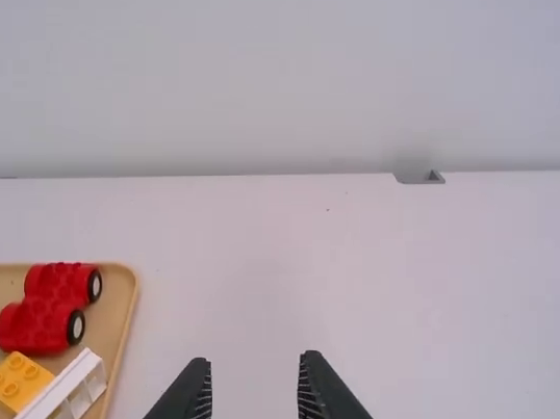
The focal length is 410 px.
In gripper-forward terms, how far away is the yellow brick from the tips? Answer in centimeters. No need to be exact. 14 centimeters
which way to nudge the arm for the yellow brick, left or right left
